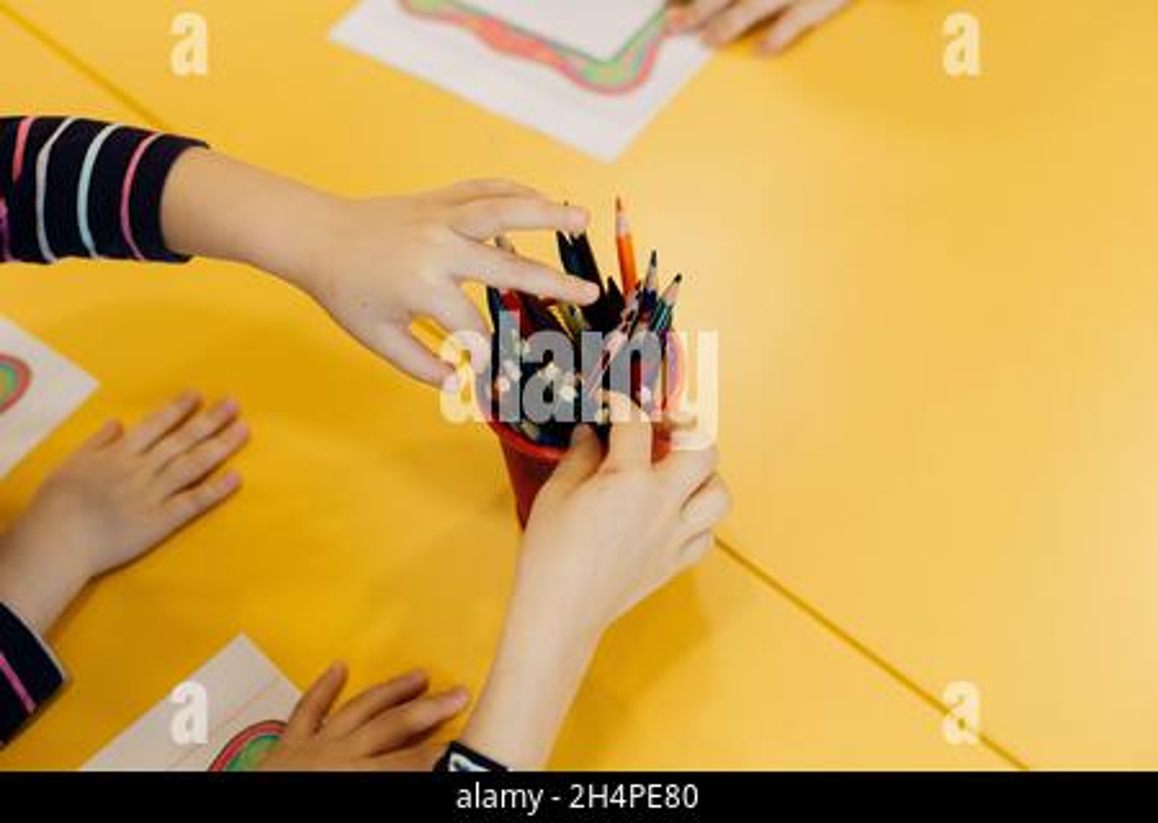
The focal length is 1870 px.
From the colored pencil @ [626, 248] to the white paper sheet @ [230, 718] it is 27.8 centimeters.
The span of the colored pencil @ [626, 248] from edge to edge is 0.8 centimeters.
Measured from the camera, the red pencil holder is 79.1 centimeters away.
